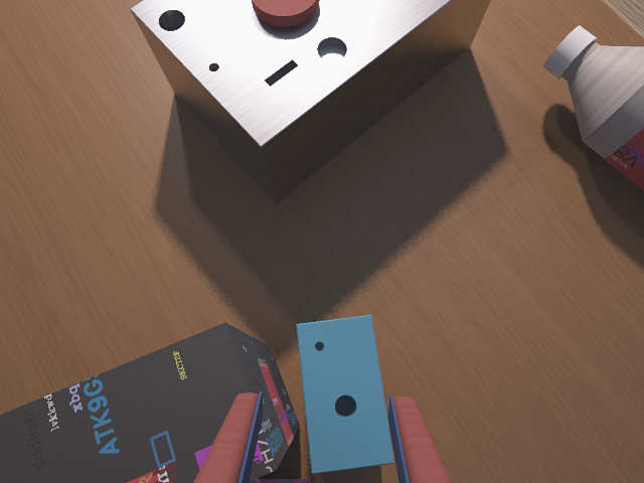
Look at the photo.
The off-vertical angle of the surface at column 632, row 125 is 29 deg.
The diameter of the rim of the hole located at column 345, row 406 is 1 centimetre.
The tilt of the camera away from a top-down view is 17 deg.
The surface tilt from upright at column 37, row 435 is 90 deg.
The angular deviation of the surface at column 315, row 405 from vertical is 90 deg.
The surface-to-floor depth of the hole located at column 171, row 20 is 1 centimetre.
